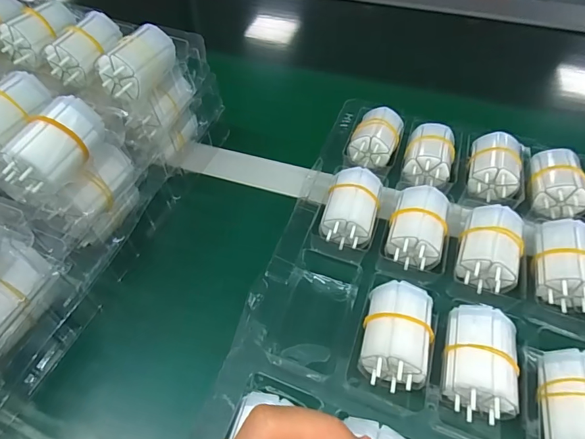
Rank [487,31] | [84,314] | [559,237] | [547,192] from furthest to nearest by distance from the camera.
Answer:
[487,31]
[547,192]
[559,237]
[84,314]

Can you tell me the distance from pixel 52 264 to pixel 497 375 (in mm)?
270

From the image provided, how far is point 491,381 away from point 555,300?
0.100m

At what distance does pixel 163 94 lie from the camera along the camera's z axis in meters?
0.314

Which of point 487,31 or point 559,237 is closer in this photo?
point 559,237

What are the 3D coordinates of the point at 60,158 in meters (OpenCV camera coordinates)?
(-0.142, -0.037, 0.232)

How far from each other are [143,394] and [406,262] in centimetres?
21.0

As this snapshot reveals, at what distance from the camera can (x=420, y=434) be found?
0.251m

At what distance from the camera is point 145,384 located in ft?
0.844

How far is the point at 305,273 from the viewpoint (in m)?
0.311

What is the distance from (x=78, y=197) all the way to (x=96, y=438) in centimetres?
14.9

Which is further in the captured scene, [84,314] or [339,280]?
[339,280]

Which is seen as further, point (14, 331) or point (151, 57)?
point (151, 57)

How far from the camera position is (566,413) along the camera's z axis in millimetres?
241

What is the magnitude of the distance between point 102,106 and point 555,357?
0.353m

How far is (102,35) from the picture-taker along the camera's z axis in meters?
0.303

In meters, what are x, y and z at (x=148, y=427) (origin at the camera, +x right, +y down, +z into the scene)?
(-0.089, 0.127, 0.237)

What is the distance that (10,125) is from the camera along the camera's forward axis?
242mm

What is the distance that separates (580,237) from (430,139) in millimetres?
134

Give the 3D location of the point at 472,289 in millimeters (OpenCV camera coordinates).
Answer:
(128, 51, 310)

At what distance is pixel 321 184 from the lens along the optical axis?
0.351 meters

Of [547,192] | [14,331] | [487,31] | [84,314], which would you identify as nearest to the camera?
[14,331]

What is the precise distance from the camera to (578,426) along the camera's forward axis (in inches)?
9.24
